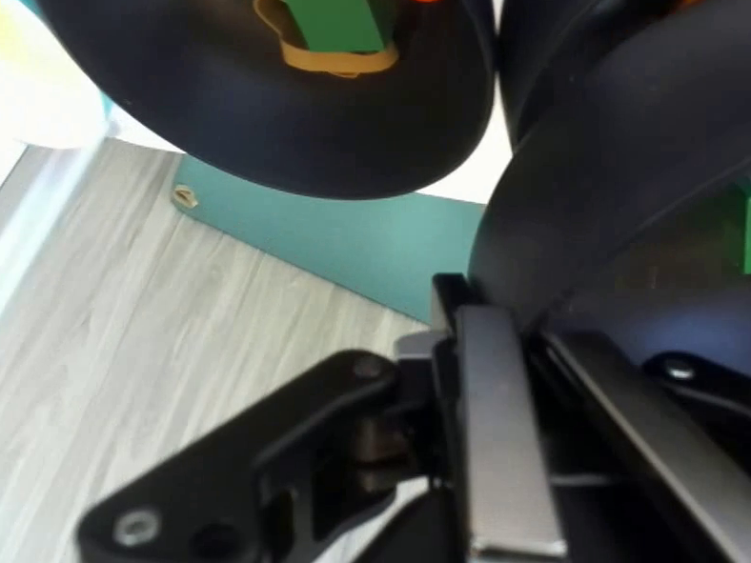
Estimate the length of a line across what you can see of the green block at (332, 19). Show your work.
Actual size ≈ 4.0 cm
Edge pixels: (297, 23), (395, 14)
Size in pixels = √((395 − 297)² + (23 − 14)²) = 98 px
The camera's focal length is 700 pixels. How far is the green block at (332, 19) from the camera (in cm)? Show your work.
Depth = focal length × actual size / size in pixels = 700 × 4.0 / 98 = 28.6 cm
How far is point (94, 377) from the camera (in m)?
1.259
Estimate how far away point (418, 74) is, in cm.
28.9
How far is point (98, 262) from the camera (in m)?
1.345
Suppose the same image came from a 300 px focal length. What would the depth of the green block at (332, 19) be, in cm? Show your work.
Depth = focal length × actual size / size in pixels = 300 × 4.0 / 98 = 12.2 cm
